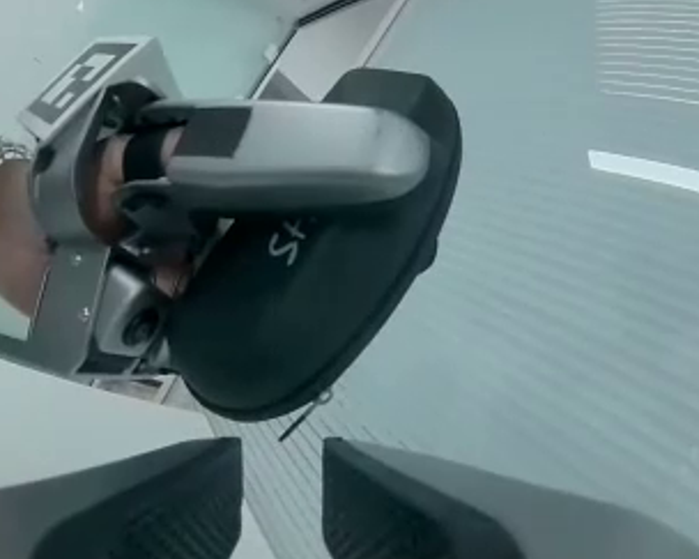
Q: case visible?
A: Yep.
